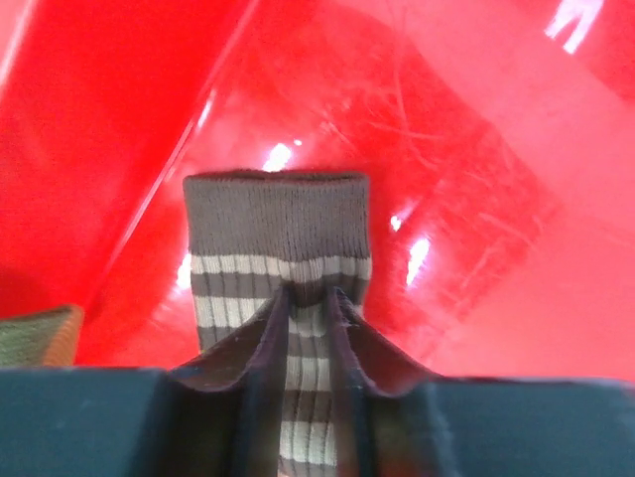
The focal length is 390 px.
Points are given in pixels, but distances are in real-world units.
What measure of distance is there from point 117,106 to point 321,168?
65 mm

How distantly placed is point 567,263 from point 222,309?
12.8cm

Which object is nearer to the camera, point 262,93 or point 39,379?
point 39,379

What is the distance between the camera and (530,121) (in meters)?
0.13

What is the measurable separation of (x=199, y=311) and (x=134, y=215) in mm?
43

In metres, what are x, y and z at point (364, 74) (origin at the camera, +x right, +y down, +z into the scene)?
(0.015, -0.054, 0.125)

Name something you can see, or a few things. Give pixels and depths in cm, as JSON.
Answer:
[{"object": "red bin", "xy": [476, 199], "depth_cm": 13.5}, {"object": "brown sock", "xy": [278, 224], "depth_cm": 13.5}]

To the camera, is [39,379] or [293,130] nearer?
[39,379]

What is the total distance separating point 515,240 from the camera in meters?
0.14

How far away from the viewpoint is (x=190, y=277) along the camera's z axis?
14.1 centimetres

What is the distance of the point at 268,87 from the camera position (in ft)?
0.42

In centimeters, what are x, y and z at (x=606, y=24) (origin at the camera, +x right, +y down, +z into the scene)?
(8.8, -6.5, 11.7)

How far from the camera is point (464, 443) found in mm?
29

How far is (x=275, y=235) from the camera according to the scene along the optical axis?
0.14m

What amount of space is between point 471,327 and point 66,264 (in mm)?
147

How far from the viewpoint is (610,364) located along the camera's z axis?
15.2 centimetres

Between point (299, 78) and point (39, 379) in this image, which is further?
point (299, 78)

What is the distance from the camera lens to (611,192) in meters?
0.13
